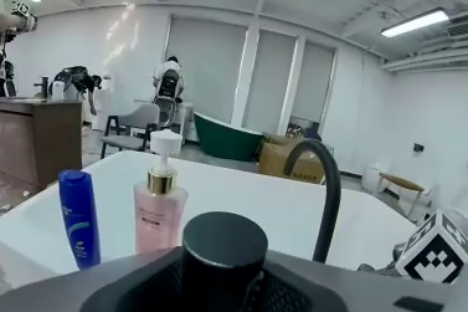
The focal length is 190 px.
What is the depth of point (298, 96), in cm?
346.8
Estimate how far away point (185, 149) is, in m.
3.283
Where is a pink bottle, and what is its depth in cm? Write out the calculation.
Location: (160, 201)
Edge pixels: (134, 192), (186, 192)
Apparent size = 186 − 134 = 52 px
Physical size ≈ 6.5 cm
Depth = focal length × physical size / apparent size = 190 × 6.5 / 52 = 23.8 cm
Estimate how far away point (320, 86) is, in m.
3.382
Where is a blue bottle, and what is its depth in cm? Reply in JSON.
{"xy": [77, 201], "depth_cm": 22.2}
